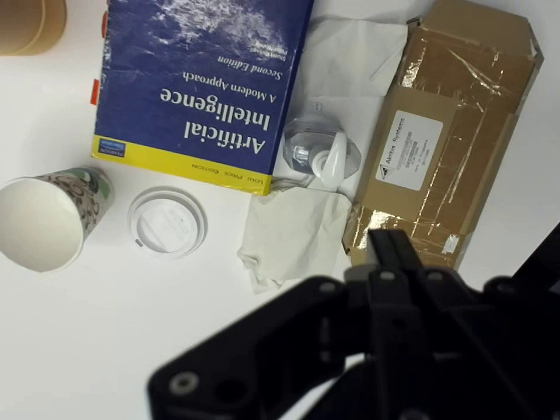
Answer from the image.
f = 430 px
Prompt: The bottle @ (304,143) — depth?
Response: It's roughly 39 centimeters from the lens.

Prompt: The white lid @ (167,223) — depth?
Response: It's roughly 51 centimeters from the lens.

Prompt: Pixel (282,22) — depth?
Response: It's roughly 41 centimeters from the lens.

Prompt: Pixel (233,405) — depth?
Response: It's roughly 9 centimeters from the lens.

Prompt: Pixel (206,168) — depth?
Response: It's roughly 46 centimeters from the lens.

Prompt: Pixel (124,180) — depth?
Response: It's roughly 50 centimeters from the lens.

